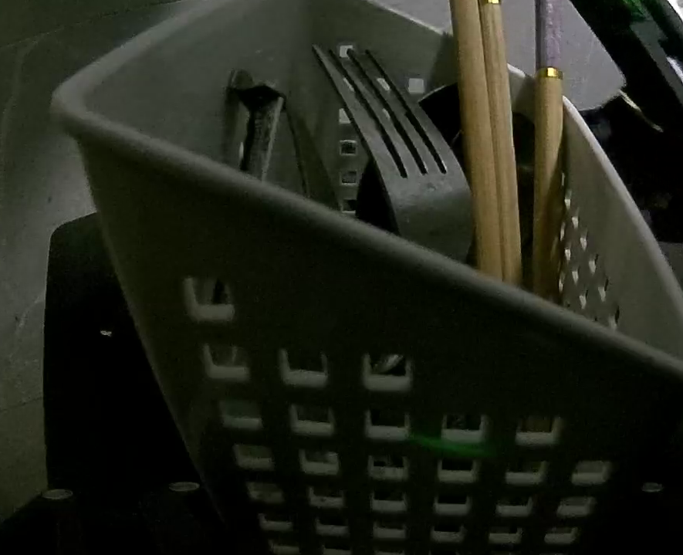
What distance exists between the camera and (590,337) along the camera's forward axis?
0.06 m

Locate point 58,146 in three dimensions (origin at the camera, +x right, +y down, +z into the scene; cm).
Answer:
(-19.7, -9.1, 36.0)

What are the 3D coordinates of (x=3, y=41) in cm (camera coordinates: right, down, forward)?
(-22.1, -15.3, 30.4)

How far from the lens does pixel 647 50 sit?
0.17 meters

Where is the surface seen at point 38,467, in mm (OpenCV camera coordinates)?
(-304, 177, 492)

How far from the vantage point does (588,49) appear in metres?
0.49

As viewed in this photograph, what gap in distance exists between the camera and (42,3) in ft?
1.00

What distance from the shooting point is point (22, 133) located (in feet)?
1.12

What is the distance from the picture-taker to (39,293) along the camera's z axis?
40.8 cm

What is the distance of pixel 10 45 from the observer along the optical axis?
30.8 centimetres

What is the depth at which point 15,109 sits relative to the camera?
1.092ft

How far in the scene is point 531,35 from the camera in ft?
1.49

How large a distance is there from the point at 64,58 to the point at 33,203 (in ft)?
0.34
